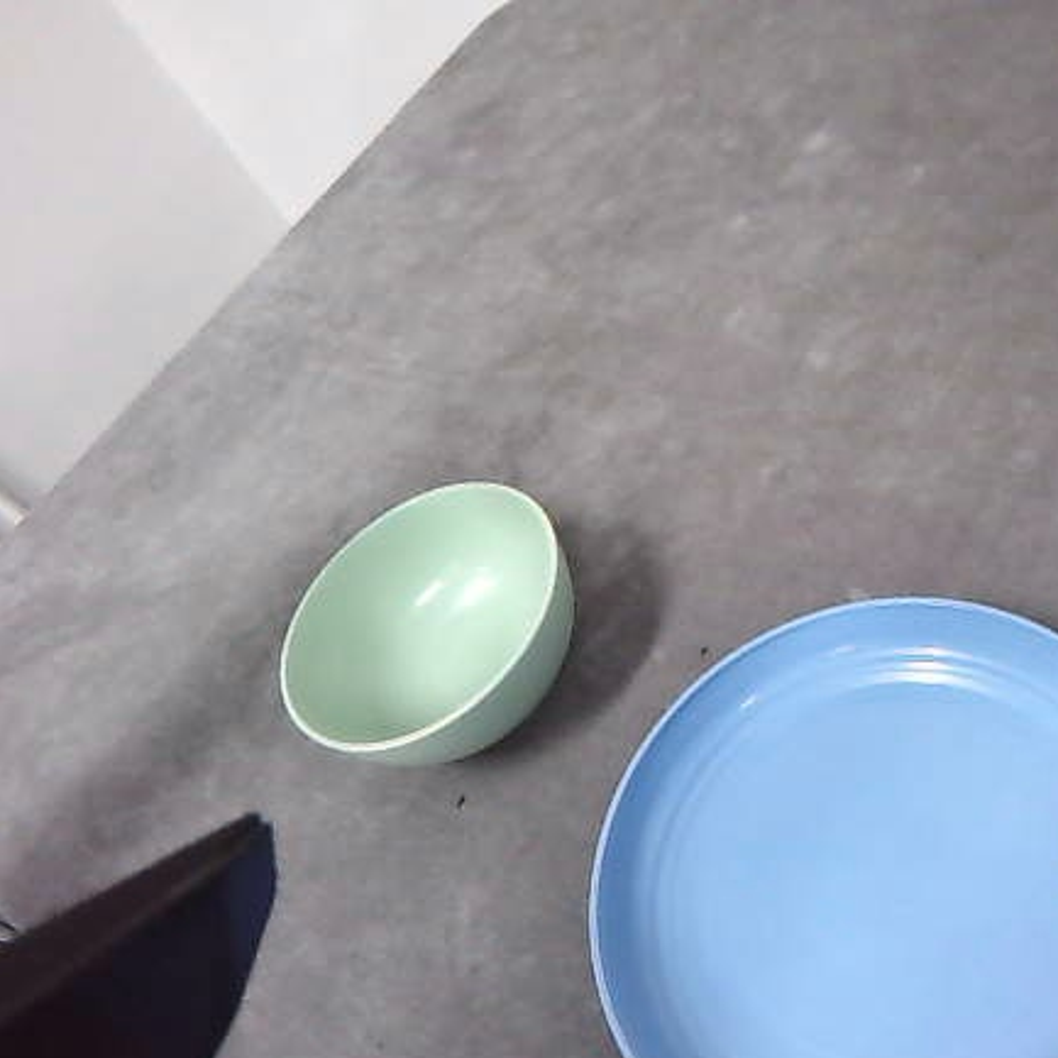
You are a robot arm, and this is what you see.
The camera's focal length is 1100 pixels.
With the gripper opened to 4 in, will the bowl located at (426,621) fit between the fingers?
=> No.
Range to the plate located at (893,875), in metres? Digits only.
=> 0.371
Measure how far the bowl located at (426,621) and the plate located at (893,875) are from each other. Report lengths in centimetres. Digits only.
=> 26.8
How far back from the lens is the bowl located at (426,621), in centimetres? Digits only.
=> 53.6
